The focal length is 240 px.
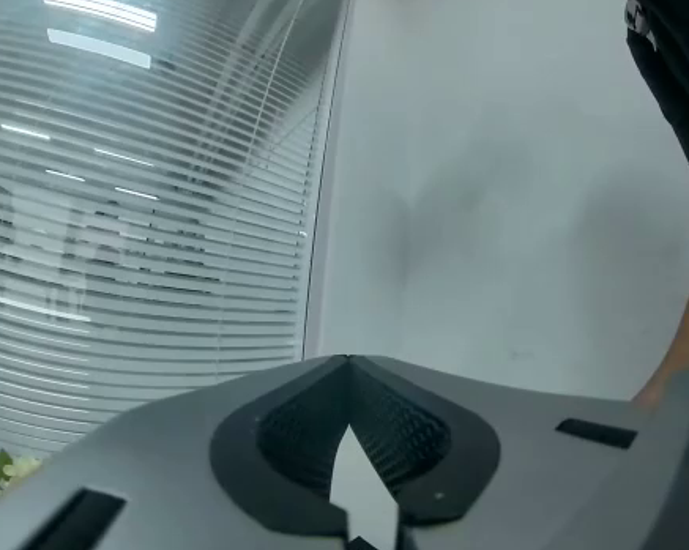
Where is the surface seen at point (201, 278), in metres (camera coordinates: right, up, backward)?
(-0.249, -0.011, -0.384)

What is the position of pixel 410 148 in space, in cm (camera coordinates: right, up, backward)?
(15.5, 29.3, -49.2)

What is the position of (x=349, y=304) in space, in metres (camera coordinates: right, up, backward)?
(0.010, -0.067, -0.534)

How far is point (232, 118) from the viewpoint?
39.0 cm

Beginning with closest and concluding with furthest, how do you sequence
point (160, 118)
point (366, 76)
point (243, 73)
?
point (160, 118), point (243, 73), point (366, 76)

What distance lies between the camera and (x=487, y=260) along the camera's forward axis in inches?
14.07

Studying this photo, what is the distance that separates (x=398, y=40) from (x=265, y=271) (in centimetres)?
87.9

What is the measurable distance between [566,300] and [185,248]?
599 millimetres

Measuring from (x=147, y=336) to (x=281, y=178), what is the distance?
388 mm

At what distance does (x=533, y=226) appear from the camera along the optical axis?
304 millimetres

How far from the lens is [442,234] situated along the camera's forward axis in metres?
0.424

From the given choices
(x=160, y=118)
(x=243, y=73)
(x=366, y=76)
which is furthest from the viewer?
(x=366, y=76)

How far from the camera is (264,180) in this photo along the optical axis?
0.447m

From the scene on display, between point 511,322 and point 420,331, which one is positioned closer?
point 511,322

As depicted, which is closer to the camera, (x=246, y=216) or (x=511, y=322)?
(x=511, y=322)

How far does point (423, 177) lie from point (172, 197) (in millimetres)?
488

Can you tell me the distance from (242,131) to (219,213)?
7.01 inches

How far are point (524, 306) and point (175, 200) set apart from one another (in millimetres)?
587

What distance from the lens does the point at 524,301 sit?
30.9cm

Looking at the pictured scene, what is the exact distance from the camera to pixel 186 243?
0.366m

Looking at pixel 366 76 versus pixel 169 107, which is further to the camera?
pixel 366 76

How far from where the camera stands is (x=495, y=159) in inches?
13.86

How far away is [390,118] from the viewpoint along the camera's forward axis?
20.74 inches
